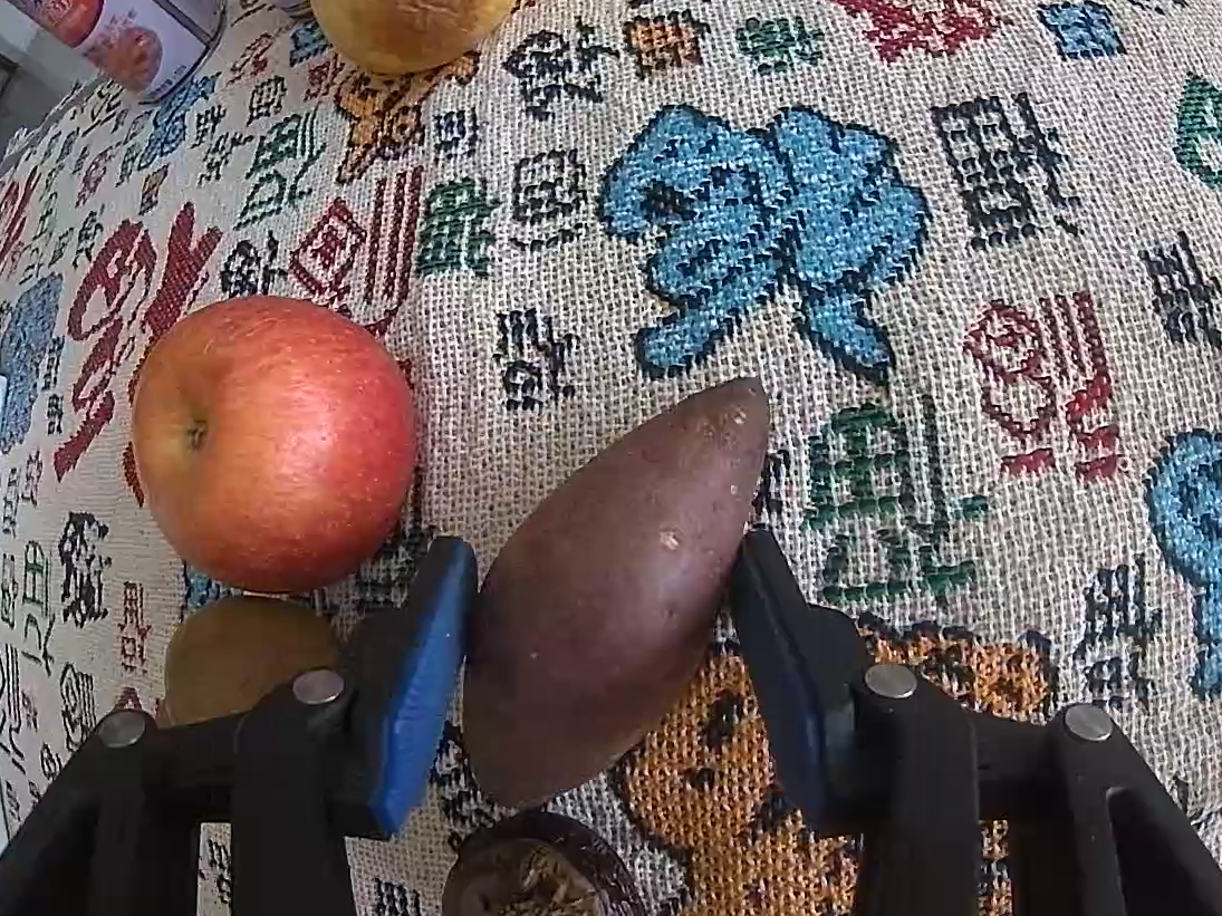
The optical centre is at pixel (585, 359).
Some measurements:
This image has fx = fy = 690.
Prompt: Estimate where the apple is relative to the camera in 3D, returning x, y, z in millimetres with axes x forward, y left, z up.
Response: (120, 61, -12)

